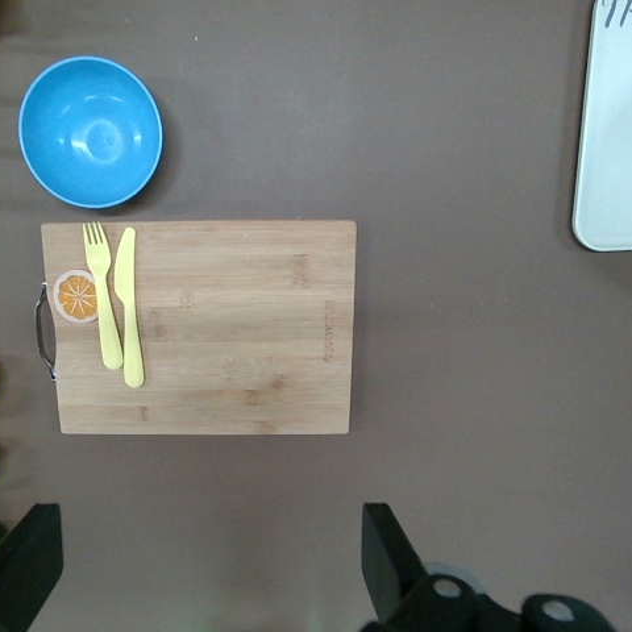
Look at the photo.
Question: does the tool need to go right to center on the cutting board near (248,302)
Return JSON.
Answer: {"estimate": true}

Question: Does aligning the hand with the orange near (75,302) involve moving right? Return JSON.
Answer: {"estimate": false}

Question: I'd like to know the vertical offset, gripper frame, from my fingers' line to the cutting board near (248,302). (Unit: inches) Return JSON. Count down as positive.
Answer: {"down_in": -1.9}

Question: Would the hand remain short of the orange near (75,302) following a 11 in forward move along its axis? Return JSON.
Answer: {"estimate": true}

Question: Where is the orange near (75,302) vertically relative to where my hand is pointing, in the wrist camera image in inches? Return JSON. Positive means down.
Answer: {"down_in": -1.9}

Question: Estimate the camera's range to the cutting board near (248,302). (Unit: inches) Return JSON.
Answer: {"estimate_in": 21.5}

